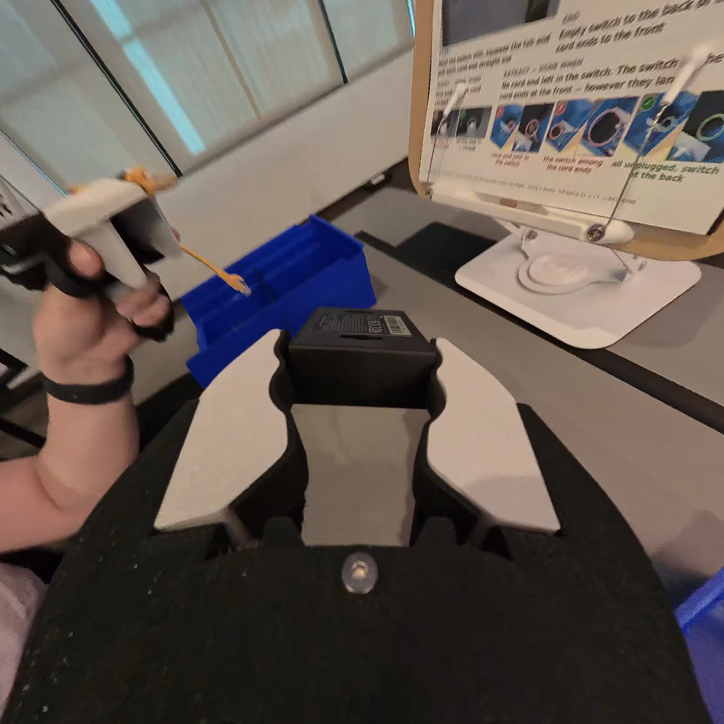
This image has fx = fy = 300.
The spot at pixel (433, 53) is at a depth of 30.6 centimeters.
Depth-wise, the spot at pixel (718, 141) exceeds the spot at pixel (438, 457) by 9.3 centimeters.
Comparing the spot at pixel (221, 45) with the spot at pixel (60, 440), the object at greater depth is the spot at pixel (221, 45).
